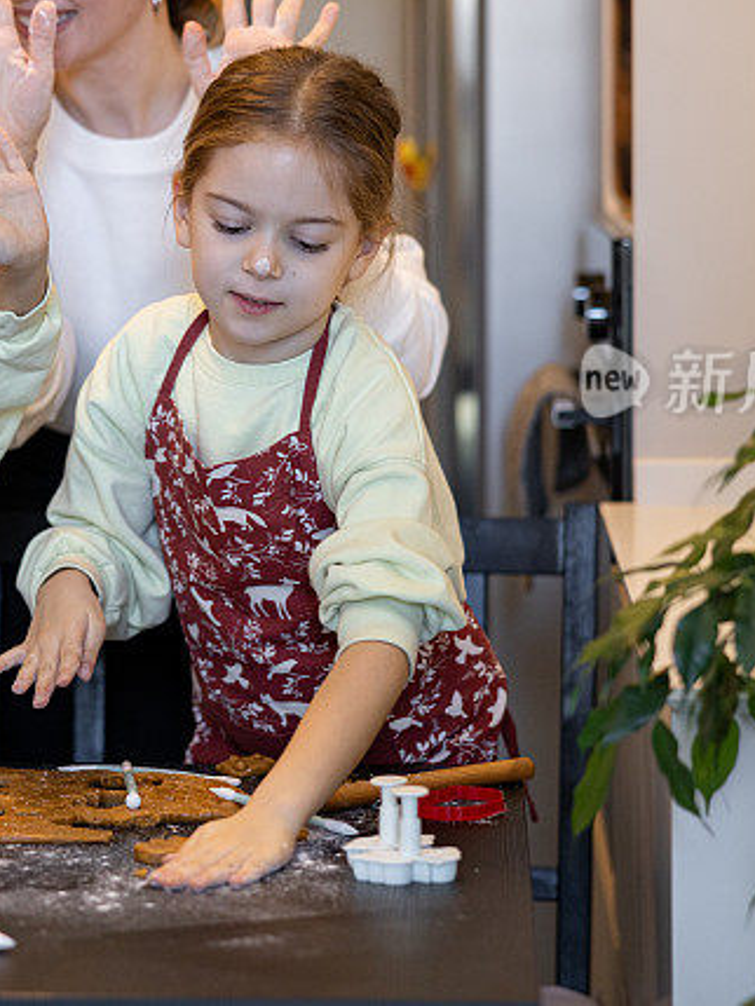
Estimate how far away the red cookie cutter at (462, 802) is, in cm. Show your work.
Opposite edges: (419, 805), (506, 805)
True size across the line of sight ≈ 6.2 cm
Size in pixels = 506 − 419 = 87 px
Focal length ≈ 4380 px
Depth = focal length × true size / size in pixels = 4380 × 6.2 / 87 = 312.1 cm
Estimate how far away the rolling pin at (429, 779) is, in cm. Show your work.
Opposite edges: (329, 798), (534, 769)
True size across the line of sight ≈ 15.1 cm
Size in pixels = √((534 − 329)² + (798 − 769)²) = 207 px
Depth = focal length × true size / size in pixels = 4380 × 15.1 / 207 = 319.5 cm
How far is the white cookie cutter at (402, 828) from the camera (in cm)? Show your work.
Opposite edges: (345, 850), (459, 850)
True size across the line of sight ≈ 7.9 cm
Size in pixels = 459 − 345 = 114 px
Depth = focal length × true size / size in pixels = 4380 × 7.9 / 114 = 303.5 cm
